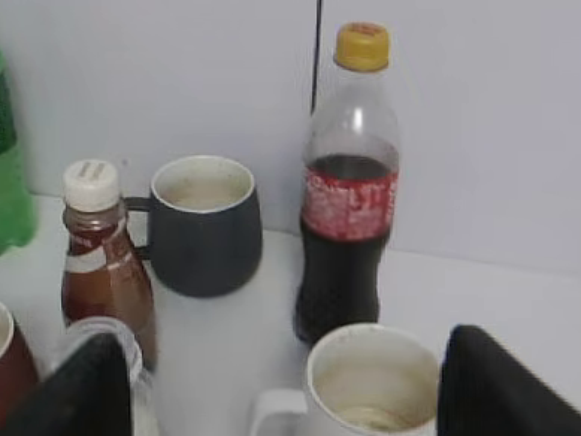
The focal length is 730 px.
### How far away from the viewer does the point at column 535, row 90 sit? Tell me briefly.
Depth: 0.525 metres.

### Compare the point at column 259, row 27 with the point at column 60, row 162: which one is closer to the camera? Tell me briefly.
The point at column 259, row 27, by the look of it.

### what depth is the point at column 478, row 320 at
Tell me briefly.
It's roughly 0.553 metres from the lens.

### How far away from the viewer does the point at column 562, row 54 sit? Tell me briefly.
Looks like 0.507 metres.

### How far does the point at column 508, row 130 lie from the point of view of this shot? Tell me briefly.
About 0.547 metres from the camera.

